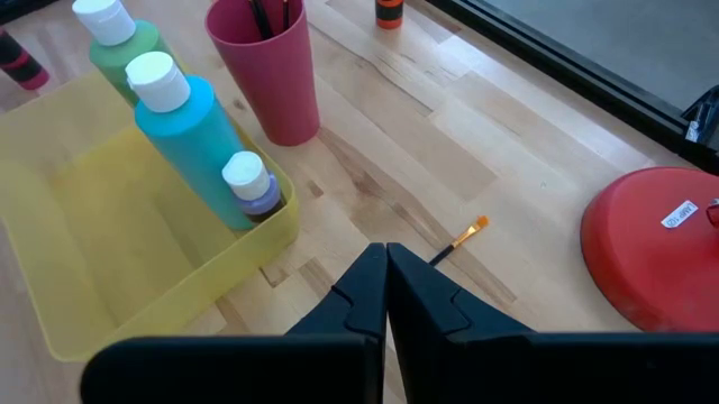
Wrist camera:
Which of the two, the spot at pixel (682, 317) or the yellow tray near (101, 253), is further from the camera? yellow tray near (101, 253)
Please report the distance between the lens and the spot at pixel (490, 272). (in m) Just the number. 0.294
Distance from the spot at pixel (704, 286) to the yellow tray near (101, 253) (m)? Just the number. 0.477
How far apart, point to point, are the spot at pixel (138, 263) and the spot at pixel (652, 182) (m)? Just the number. 0.438
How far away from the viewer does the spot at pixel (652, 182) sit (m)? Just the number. 0.294
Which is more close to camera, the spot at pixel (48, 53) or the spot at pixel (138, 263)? spot at pixel (138, 263)
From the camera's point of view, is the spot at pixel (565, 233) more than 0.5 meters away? nope
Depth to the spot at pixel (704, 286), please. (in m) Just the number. 0.251
